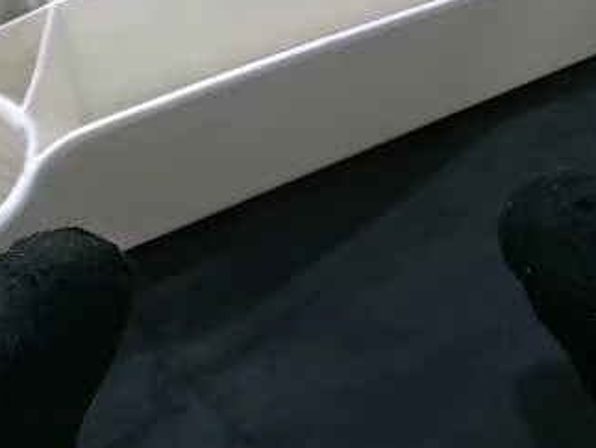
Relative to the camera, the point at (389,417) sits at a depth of 139 millimeters.
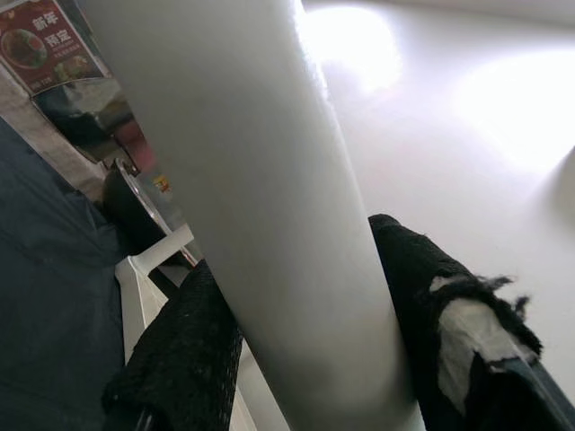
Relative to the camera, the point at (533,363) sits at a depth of 60 millimeters.
